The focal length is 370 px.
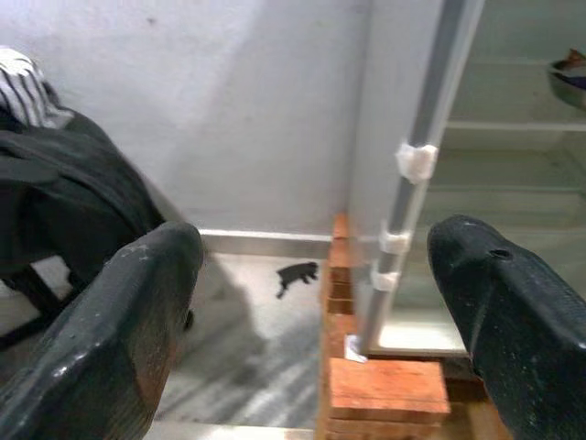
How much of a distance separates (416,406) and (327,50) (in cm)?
68.5

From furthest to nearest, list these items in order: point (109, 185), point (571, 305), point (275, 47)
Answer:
1. point (275, 47)
2. point (109, 185)
3. point (571, 305)

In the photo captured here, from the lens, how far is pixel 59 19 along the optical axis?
731 mm

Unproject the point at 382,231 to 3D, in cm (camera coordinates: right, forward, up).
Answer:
(11.3, 48.4, -1.3)

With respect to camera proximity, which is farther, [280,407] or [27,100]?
[280,407]

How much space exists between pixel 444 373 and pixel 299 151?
603 mm

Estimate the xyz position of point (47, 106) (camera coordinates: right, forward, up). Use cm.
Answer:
(-49.8, 73.3, 23.0)

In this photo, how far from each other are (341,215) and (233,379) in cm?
47.5

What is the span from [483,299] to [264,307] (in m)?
0.934

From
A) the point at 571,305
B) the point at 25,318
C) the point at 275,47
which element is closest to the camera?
the point at 571,305

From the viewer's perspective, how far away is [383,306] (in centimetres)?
57.4

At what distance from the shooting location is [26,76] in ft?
2.094

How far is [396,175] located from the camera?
422 mm

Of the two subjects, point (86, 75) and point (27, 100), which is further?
point (86, 75)

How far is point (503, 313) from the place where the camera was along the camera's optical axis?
69 mm

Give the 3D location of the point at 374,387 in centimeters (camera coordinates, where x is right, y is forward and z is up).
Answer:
(13.9, 65.3, -29.4)

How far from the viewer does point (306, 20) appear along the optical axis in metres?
0.705

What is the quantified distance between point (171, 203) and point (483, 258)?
1.016 m

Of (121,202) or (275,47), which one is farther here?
(275,47)

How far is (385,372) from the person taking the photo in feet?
2.197

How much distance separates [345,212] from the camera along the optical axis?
3.237 feet

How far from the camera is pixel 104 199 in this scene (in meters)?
0.576

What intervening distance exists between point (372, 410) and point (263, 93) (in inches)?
26.09
